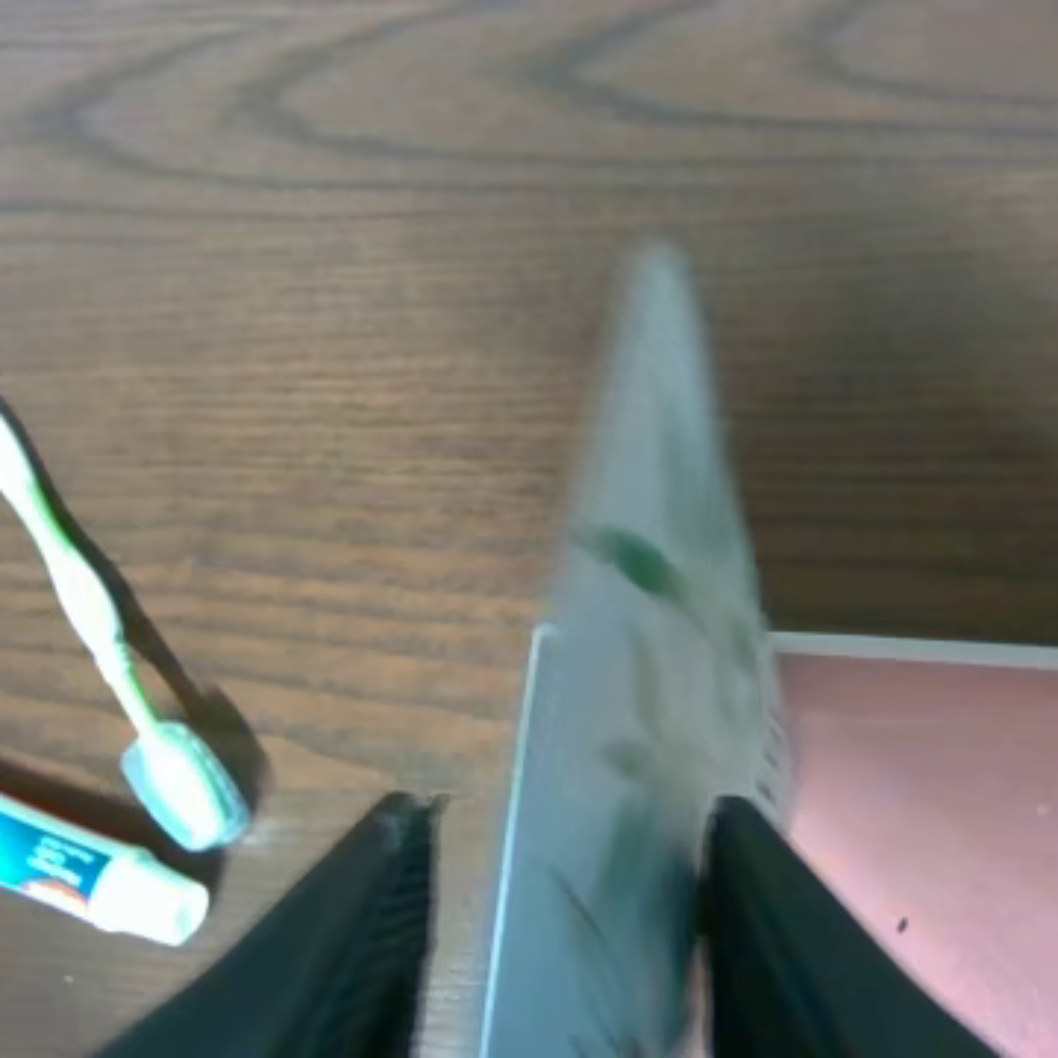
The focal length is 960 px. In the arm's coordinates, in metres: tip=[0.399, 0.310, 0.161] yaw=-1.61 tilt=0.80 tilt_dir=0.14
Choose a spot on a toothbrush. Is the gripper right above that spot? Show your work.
Toothbrush: at (192, 797)
Spot straight below the gripper: (674, 879)
Error right in the picture ≈ -0.126 m
Error up in the picture ≈ 0.019 m
Picture right, in the arm's axes = (cos(yaw), sin(yaw)) = (cos(-1.61), sin(-1.61)) = (-0.039, -0.999)
Picture up, in the arm's axes = (-sin(yaw), cos(yaw)) = (0.999, -0.039)
Move = error right × picture right + error up × picture up = -0.126 × (-0.039, -0.999) + 0.019 × (0.999, -0.039) = (0.024, 0.125) m
New position = tip + move = (0.399, 0.310) + (0.024, 0.125) = (0.423, 0.435) m
Length of the move = √(0.024² + 0.125²) = 0.127 m
Lined up (within 0.02 m)? 0.127 ≥ 0.02, so no
